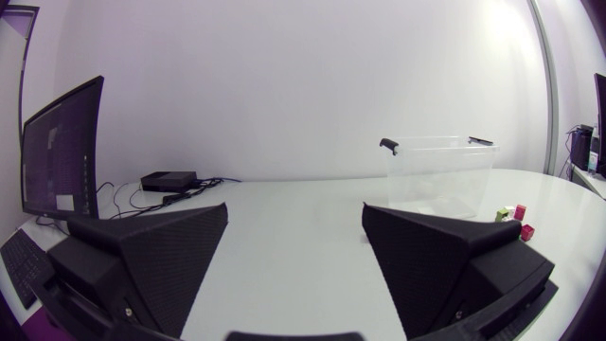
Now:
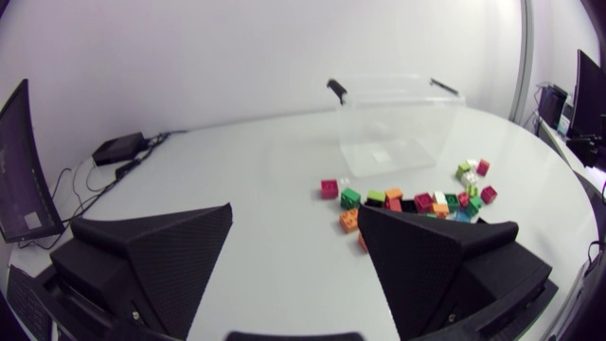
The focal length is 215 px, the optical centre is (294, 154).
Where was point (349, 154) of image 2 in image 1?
[399, 205]
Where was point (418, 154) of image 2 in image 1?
[461, 204]
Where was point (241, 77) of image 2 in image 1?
[300, 137]
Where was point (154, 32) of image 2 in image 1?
[224, 82]
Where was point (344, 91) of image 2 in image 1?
[396, 144]
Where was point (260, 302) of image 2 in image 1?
[304, 325]
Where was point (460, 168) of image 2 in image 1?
[499, 213]
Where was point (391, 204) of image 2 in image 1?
hidden
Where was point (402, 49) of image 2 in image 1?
[444, 116]
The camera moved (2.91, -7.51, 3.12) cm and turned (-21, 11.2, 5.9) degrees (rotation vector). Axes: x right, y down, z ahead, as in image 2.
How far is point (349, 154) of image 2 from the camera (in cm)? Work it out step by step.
Same point in image 1: (399, 205)
Lens distortion: too large to triangulate
Estimated depth: about 44.4 cm
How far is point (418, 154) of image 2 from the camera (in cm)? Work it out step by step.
Same point in image 1: (461, 204)
Lens distortion: too large to triangulate
Estimated depth: about 41.9 cm
